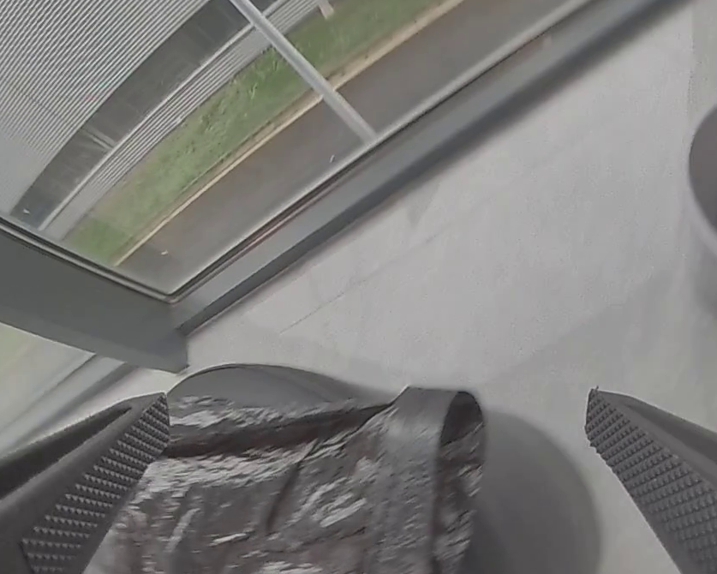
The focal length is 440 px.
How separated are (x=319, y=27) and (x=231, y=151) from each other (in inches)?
9.83

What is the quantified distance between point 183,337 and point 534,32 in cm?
90.4

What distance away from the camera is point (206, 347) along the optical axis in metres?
0.865

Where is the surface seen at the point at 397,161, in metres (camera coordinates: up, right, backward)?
(0.212, 0.066, -0.727)

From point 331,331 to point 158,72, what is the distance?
0.479m

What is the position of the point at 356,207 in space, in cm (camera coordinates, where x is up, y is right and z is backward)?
(13.6, -0.3, -75.6)

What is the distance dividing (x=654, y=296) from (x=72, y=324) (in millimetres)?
856

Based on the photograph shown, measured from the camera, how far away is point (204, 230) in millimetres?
805

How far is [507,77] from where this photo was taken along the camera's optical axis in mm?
671

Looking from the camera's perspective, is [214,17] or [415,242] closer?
[214,17]

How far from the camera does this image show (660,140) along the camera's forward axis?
0.560 m

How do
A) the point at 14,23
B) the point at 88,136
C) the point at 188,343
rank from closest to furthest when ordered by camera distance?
the point at 14,23 → the point at 88,136 → the point at 188,343

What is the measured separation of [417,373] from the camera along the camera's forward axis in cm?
64.4

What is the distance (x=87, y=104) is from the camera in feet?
1.746

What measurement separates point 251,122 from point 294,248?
0.777ft

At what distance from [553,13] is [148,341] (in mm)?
972

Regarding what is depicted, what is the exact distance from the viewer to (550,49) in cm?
64.8

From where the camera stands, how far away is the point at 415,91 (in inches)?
28.32

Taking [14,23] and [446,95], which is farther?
[446,95]

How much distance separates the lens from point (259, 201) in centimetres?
79.9

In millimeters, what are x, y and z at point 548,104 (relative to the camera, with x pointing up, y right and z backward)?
(302, 332, -675)

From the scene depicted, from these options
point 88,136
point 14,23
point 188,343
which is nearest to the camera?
point 14,23
